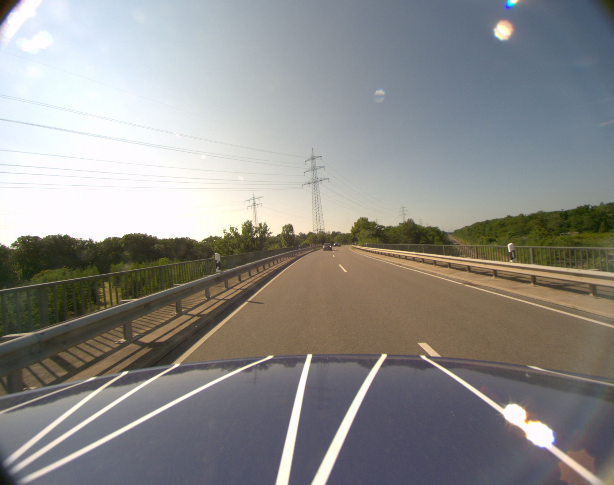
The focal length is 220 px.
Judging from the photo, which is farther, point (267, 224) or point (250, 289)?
point (267, 224)

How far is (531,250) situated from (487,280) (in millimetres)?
82114

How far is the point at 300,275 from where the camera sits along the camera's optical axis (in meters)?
11.1

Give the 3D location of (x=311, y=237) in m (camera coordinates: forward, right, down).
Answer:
(67.38, 1.14, -1.57)

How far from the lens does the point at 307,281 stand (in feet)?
31.0

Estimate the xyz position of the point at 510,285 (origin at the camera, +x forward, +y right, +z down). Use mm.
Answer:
(7558, 7046, 1502)

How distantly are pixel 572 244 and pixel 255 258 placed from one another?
2761 inches

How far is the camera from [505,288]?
7.32 m

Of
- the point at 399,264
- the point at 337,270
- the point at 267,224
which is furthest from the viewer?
the point at 267,224

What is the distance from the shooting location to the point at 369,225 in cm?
6182

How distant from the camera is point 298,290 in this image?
779cm

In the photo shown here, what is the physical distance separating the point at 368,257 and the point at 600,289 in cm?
2144

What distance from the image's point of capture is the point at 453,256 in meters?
11.4

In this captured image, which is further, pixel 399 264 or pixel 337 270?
pixel 399 264

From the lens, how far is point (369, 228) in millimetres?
59880

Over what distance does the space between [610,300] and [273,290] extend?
320 inches

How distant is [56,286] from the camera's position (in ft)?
137

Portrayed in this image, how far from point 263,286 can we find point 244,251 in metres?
16.1

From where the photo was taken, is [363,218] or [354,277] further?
[363,218]

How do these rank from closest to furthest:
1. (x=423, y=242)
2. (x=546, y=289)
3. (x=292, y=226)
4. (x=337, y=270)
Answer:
(x=546, y=289) → (x=337, y=270) → (x=292, y=226) → (x=423, y=242)

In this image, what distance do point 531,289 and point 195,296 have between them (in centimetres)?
982

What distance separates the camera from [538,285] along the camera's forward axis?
5737 mm

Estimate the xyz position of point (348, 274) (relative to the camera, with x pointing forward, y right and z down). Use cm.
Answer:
(1244, 230, 184)
